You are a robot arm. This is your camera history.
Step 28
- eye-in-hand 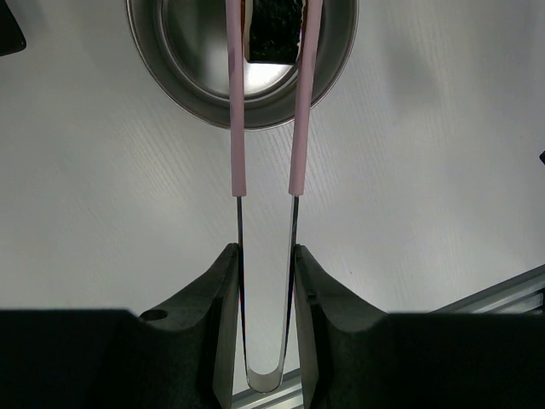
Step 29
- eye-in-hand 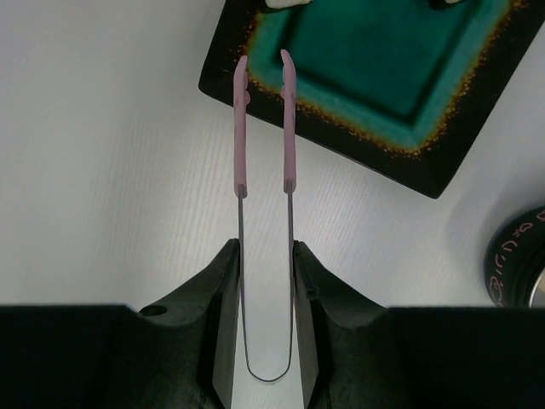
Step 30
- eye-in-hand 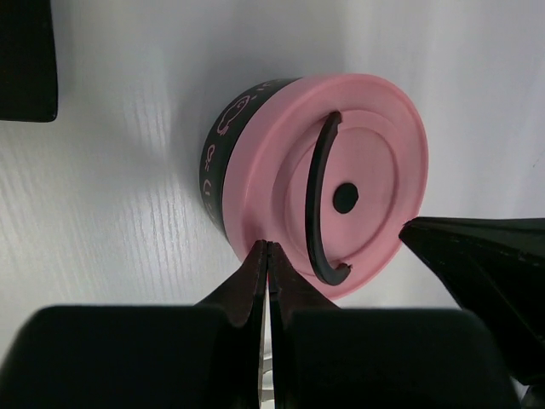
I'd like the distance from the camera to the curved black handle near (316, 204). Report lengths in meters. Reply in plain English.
From where the picture was taken, the curved black handle near (316, 204) is about 0.142 meters away.
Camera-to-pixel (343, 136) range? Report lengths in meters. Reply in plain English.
The z-distance from the camera to pixel (343, 136) is 0.154 meters.
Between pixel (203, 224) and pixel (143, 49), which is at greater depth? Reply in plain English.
Between pixel (203, 224) and pixel (143, 49), the object deeper in the scene is pixel (203, 224).
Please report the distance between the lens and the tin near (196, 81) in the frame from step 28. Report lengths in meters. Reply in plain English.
The tin near (196, 81) in the frame from step 28 is at a depth of 0.233 meters.
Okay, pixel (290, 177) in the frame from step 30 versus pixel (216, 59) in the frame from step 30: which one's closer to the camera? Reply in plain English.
Checking pixel (290, 177) in the frame from step 30 against pixel (216, 59) in the frame from step 30, the one with less depth is pixel (290, 177) in the frame from step 30.
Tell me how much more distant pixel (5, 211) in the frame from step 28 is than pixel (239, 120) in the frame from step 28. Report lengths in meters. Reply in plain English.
The extra depth of pixel (5, 211) in the frame from step 28 over pixel (239, 120) in the frame from step 28 is 0.121 meters.
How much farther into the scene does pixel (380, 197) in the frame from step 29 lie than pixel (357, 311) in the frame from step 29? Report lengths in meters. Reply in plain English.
The additional distance from the camera to pixel (380, 197) in the frame from step 29, beyond pixel (357, 311) in the frame from step 29, is 0.213 meters.
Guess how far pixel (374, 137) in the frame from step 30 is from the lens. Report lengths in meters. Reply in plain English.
Measured from the camera, pixel (374, 137) in the frame from step 30 is 0.164 meters away.
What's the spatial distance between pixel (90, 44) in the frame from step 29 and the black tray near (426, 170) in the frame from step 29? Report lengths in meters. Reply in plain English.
In the real scene, pixel (90, 44) in the frame from step 29 and the black tray near (426, 170) in the frame from step 29 are separated by 0.285 meters, point to point.
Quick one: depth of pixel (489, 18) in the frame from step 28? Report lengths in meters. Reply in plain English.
The distance from the camera to pixel (489, 18) in the frame from step 28 comes out to 0.248 meters.
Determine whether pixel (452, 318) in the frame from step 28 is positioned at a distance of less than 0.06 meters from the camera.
yes
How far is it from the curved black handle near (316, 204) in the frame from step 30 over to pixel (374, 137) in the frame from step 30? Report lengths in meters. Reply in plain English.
The direct distance between the curved black handle near (316, 204) in the frame from step 30 and pixel (374, 137) in the frame from step 30 works out to 0.051 meters.
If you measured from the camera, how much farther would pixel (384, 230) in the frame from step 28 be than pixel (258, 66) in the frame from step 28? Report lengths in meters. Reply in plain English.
Pixel (384, 230) in the frame from step 28 is farther from the camera than pixel (258, 66) in the frame from step 28 by 0.087 meters.
